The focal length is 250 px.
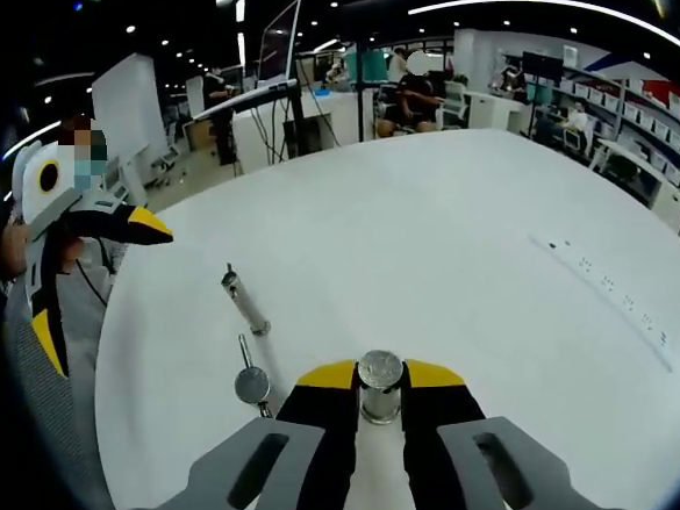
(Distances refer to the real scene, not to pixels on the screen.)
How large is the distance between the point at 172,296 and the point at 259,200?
0.679 ft

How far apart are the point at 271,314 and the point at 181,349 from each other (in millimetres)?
98

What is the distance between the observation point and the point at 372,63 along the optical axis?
4.296 feet

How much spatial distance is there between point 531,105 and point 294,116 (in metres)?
3.764

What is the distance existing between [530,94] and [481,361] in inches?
162.09

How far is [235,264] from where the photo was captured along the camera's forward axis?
0.265 metres

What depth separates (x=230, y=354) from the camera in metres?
0.178

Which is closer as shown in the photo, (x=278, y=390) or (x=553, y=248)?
(x=278, y=390)

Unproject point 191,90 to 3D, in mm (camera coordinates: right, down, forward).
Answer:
(-3007, -3128, 3321)

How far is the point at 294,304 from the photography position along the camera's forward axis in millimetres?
213

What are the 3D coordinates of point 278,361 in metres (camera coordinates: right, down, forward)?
(-0.049, 0.081, 0.172)

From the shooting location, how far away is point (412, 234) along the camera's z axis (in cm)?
26.9

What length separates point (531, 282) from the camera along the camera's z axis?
191 millimetres

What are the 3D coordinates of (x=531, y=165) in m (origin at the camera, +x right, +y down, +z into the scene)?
(0.447, -0.215, 0.425)

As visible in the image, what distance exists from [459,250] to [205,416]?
284 millimetres

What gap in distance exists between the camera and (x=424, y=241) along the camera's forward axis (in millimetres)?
258

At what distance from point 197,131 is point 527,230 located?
516.7 centimetres

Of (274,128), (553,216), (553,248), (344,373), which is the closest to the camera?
(344,373)

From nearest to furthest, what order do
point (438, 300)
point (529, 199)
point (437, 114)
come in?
point (438, 300) → point (529, 199) → point (437, 114)

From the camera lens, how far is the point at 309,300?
0.216 m

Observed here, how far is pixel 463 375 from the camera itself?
0.143m

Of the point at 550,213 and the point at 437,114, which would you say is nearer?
the point at 550,213

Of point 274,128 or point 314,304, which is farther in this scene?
point 274,128
